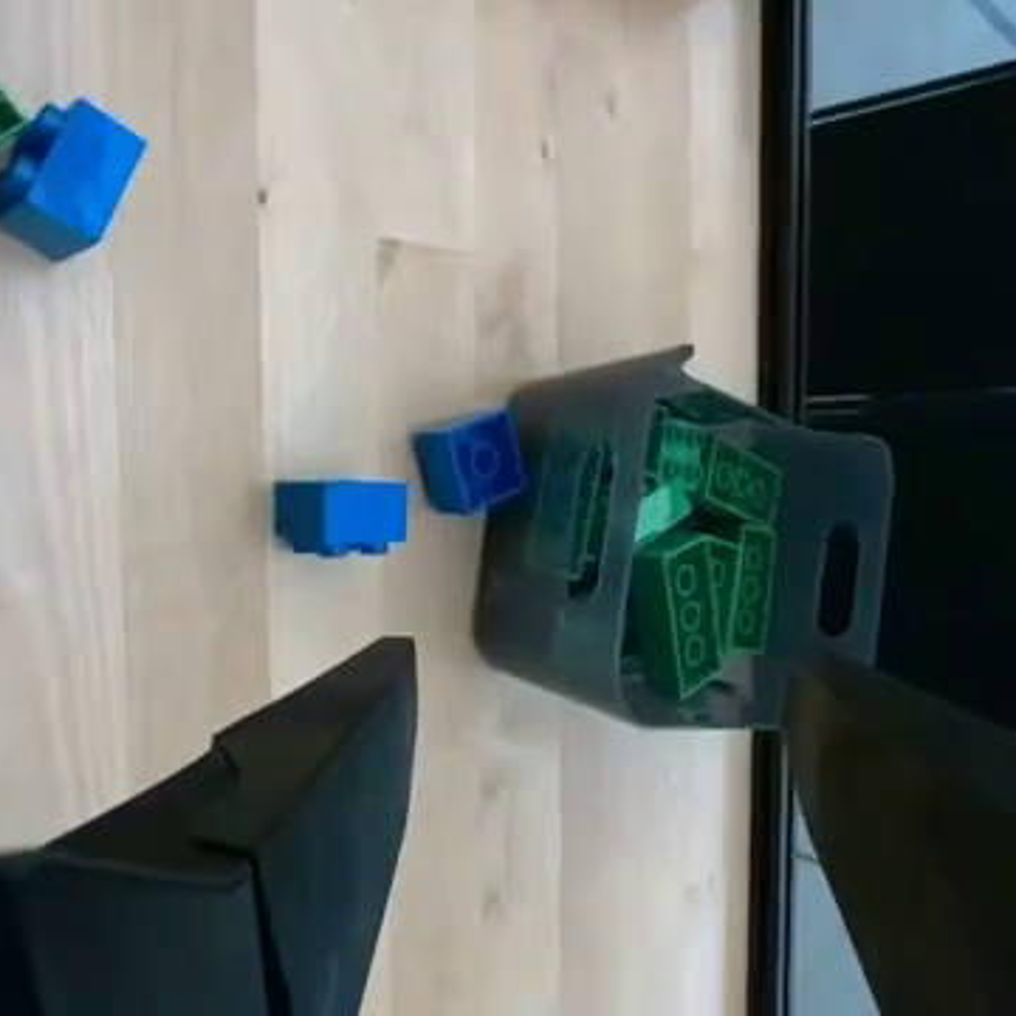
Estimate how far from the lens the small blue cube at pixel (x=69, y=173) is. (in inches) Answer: 9.1in
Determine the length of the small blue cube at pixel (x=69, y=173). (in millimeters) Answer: 41mm
